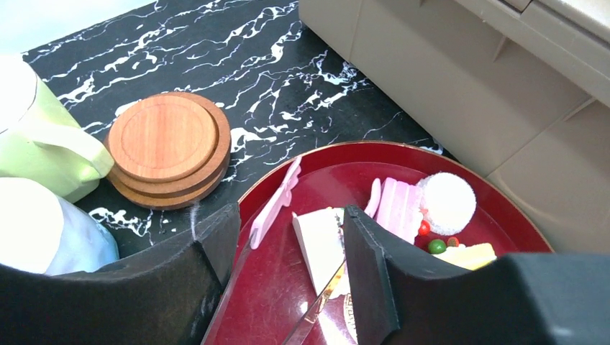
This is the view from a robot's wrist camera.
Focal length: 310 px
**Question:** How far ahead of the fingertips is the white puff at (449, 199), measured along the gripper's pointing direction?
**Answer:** Approx. 0.076 metres

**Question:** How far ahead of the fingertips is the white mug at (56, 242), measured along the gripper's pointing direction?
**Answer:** Approx. 0.006 metres

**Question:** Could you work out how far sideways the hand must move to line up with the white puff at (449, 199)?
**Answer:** 0.136 metres to the right

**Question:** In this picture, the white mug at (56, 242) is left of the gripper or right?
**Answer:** Left

